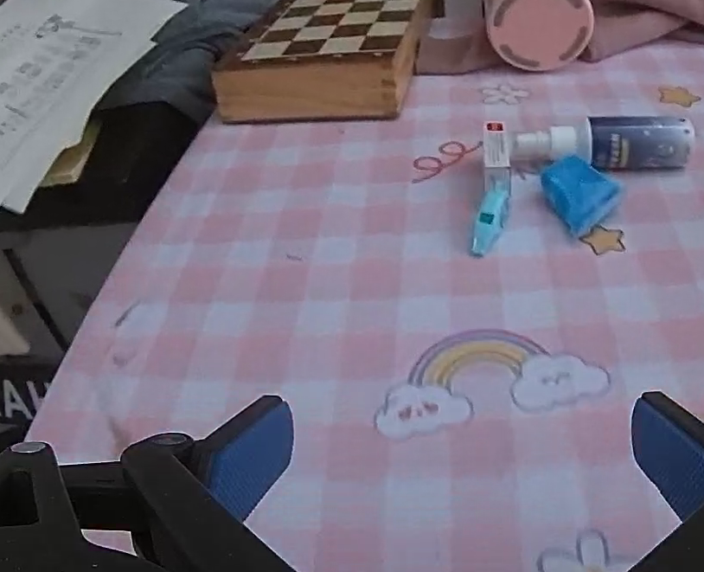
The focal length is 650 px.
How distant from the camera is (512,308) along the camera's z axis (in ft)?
1.047

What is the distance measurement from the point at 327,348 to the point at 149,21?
0.366 metres

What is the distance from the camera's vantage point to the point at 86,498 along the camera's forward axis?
0.090 meters

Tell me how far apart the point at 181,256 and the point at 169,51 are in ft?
0.727

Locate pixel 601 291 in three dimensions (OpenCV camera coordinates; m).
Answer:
(0.128, 0.003, 0.317)

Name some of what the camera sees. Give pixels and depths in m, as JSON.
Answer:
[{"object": "dark blue spray bottle", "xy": [625, 145], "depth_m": 0.371}, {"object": "wooden chessboard box", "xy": [331, 40], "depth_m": 0.488}, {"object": "light blue correction tape", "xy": [490, 220], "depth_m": 0.350}, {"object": "pink checked mat", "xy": [331, 273], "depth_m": 0.359}, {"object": "pink cylinder", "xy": [534, 3], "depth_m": 0.457}, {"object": "small white box", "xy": [497, 148], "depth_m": 0.372}]

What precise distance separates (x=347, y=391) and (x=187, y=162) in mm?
258

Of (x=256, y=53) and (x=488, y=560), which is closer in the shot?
(x=488, y=560)

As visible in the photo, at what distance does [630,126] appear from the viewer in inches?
14.54

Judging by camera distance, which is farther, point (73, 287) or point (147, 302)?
point (73, 287)

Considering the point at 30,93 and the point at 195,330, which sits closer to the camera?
the point at 195,330

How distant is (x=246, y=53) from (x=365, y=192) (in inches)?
7.05

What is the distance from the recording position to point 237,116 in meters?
0.501

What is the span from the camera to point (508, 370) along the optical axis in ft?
0.956

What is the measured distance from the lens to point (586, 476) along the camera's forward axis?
0.243 meters

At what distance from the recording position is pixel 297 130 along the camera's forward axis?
48.5 cm

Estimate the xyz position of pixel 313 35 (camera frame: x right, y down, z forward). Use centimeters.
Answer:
(-3.7, -20.5, 50.5)

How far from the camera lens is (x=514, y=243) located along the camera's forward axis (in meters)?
0.354
